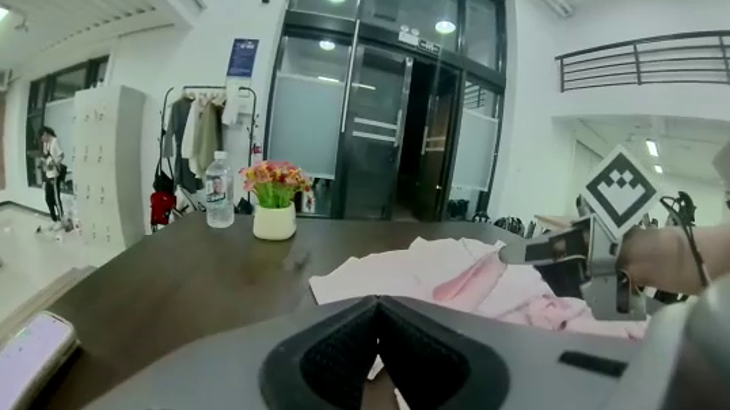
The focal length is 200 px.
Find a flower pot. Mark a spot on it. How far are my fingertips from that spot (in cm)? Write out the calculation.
Where the fingertips would meet: pixel (386, 287), depth ≈ 11.0 cm
Flower pot: pixel (274, 224), depth ≈ 45.9 cm
Ahead = object depth − fingertip depth = 45.9 − 11.0 = 34.9 cm
Right of the fingertips ≈ -24.2 cm
Down from the fingertips ≈ 2.2 cm
Total distance = √(ahead² + right² + down²) = √(34.9² + (-24.2)² + 2.2²) = 42.5 cm
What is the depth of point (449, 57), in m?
2.558
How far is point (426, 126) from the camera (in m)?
3.246
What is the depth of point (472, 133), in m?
3.030
